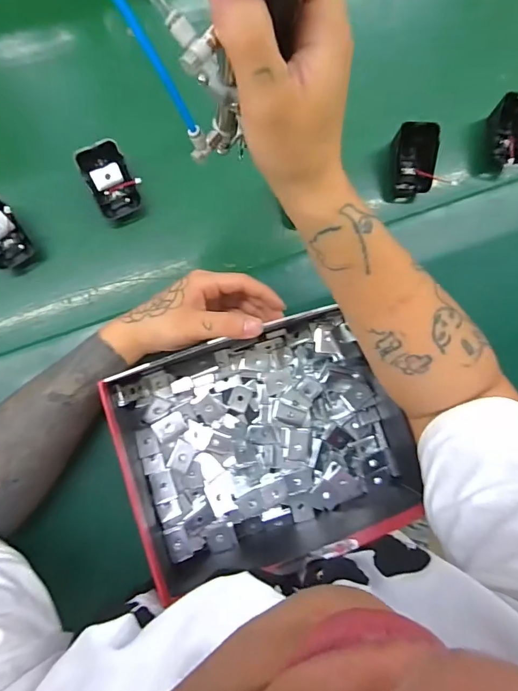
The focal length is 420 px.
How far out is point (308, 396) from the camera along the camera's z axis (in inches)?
16.11

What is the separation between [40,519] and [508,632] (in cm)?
36.8

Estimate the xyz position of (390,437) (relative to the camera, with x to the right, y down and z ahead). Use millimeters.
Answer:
(129, 90, 418)

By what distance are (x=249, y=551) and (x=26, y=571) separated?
19.0 centimetres

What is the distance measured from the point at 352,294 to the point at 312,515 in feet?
0.771

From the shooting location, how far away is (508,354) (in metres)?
0.517

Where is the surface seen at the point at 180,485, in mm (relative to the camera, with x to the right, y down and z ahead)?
(-75, 131, 395)

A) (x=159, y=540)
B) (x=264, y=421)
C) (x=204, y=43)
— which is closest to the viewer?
(x=204, y=43)

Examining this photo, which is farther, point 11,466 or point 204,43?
point 11,466

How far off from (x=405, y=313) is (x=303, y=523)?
0.235 metres

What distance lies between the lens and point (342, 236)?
0.845 ft

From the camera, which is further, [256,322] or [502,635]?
[256,322]

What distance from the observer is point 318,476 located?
1.374 feet

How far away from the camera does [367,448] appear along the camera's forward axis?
43.9 cm

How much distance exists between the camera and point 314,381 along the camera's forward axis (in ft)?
1.340

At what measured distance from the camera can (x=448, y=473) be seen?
0.979 feet

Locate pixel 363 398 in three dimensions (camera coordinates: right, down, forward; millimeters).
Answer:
(101, 51, 409)

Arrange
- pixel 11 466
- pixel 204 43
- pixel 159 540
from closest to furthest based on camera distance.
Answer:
1. pixel 204 43
2. pixel 11 466
3. pixel 159 540

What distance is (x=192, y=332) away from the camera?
0.342 metres

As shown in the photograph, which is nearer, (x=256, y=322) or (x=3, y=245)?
(x=256, y=322)

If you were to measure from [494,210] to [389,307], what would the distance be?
0.974 ft

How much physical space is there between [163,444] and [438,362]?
247 mm

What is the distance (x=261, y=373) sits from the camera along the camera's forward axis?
41.6cm
